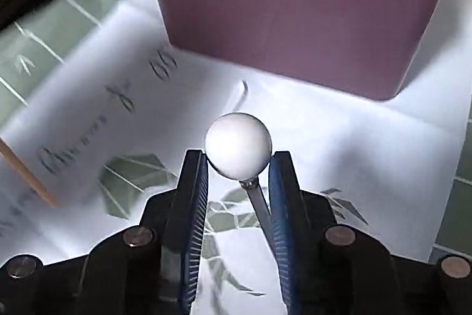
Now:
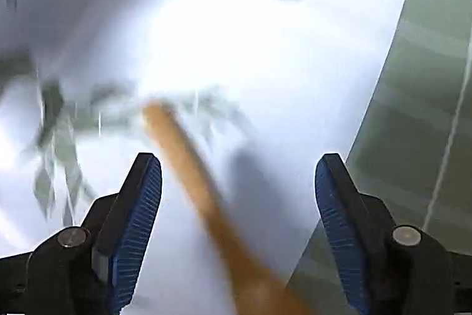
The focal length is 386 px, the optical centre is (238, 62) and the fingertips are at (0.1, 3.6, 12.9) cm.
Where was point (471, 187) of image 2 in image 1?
out of view
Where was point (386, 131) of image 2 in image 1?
[464, 208]
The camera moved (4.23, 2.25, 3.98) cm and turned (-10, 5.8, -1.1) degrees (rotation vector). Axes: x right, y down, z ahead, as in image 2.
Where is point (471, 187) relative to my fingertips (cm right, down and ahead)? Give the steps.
In image 1: out of view, so can't triangulate
Depth ≈ 15.7 cm
Right of the camera ≈ 11.5 cm
Down from the camera ≈ 6.2 cm
From the fingertips = (right, down, depth) - fingertips = (11.5, 6.2, 15.7) - (0.1, 3.6, 12.9) = (11.4, 2.6, 2.8) cm
Between the fingers? no
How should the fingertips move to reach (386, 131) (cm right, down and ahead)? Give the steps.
In image 1: (464, 208)
Lens distortion: too large to triangulate
Depth ≈ 18.1 cm
Right of the camera ≈ 7.4 cm
Down from the camera ≈ 3.5 cm
From the fingertips = (right, down, depth) - fingertips = (7.4, 3.5, 18.1) - (0.1, 3.6, 12.9) = (7.3, -0.1, 5.2) cm
Between the fingers? no
